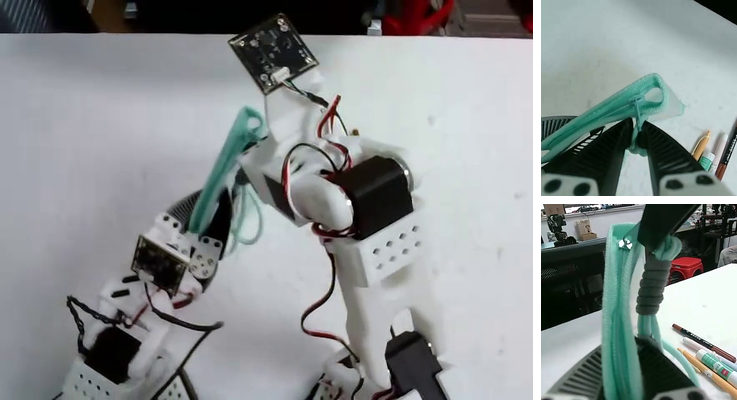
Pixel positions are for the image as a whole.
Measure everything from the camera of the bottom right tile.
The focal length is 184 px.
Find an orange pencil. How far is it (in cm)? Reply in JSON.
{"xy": [701, 367], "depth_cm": 30.8}
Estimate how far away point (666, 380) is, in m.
0.092
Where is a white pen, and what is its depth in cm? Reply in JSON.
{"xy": [689, 345], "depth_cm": 37.2}
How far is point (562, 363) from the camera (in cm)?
35.8
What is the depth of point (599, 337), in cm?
40.2
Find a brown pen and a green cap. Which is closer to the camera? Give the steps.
Brown pen: pixel (697, 340), depth ≈ 37.4 cm
Green cap: pixel (719, 369), depth ≈ 29.3 cm
Compare the depths: 29.3 < 37.4
Closer: green cap
